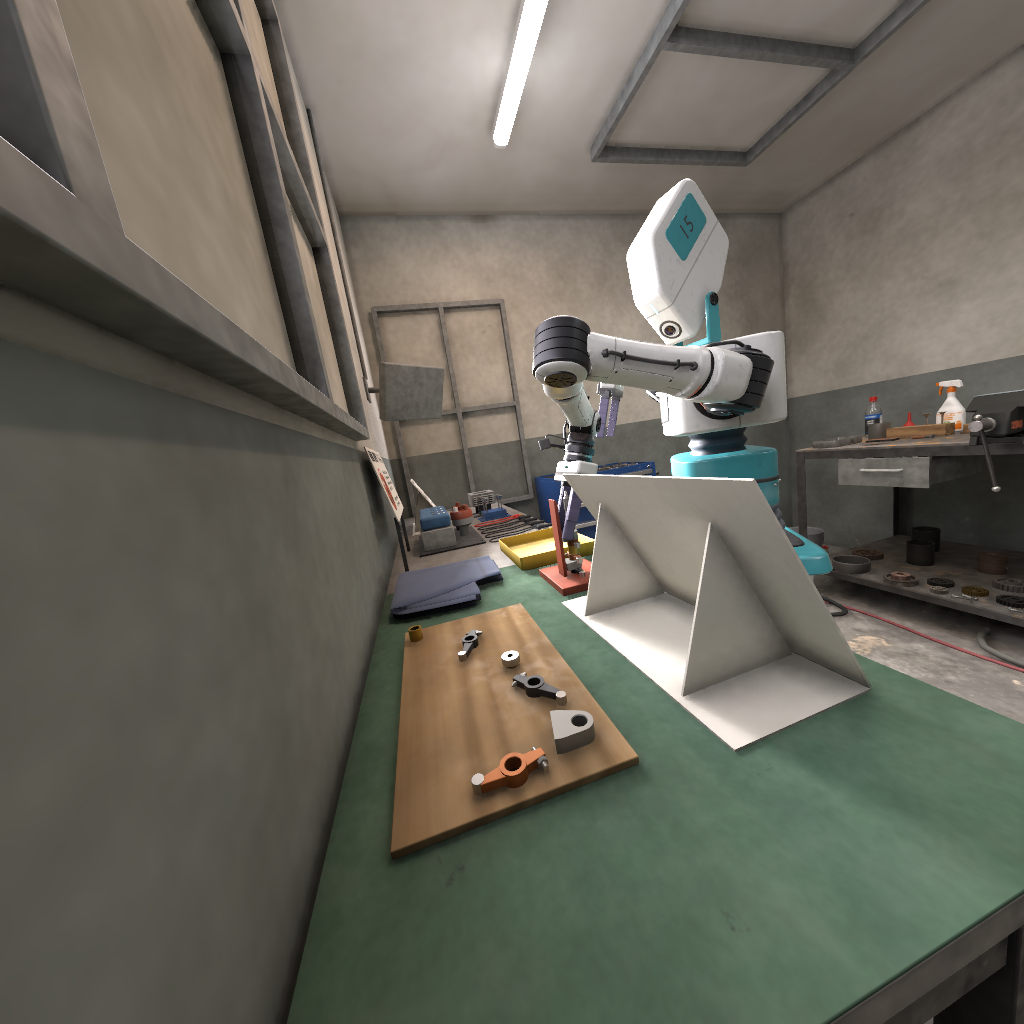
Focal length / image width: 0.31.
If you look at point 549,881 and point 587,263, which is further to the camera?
point 587,263

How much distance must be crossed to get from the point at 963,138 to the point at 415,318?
3.185m

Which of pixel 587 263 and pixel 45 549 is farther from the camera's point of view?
pixel 587 263

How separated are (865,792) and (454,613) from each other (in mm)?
648

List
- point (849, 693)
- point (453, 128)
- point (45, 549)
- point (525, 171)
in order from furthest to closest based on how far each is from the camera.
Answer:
point (525, 171) > point (453, 128) > point (849, 693) > point (45, 549)

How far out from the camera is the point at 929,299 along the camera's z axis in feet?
7.325

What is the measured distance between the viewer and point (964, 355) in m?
2.140

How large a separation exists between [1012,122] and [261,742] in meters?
3.763

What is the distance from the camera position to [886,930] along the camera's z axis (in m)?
0.226

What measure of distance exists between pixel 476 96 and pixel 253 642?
2.306 m

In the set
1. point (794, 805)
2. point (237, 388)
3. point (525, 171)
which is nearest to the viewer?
point (794, 805)

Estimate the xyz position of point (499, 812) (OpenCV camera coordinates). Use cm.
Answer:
(-1.1, 27.2, 33.2)

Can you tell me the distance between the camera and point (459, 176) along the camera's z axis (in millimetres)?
2025

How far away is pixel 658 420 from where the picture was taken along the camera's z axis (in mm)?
2871

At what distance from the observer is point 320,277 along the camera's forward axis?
0.986m

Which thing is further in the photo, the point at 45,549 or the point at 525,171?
the point at 525,171

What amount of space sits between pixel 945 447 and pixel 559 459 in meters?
1.905

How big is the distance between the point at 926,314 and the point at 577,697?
3.375 meters

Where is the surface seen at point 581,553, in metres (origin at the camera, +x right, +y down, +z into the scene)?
(0.196, 0.117, 1.038)

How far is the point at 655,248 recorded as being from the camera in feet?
2.350

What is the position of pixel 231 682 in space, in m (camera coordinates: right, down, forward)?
(-0.195, 0.118, 0.255)

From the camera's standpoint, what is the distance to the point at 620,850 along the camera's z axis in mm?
292

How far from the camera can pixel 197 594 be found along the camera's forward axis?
0.779 feet
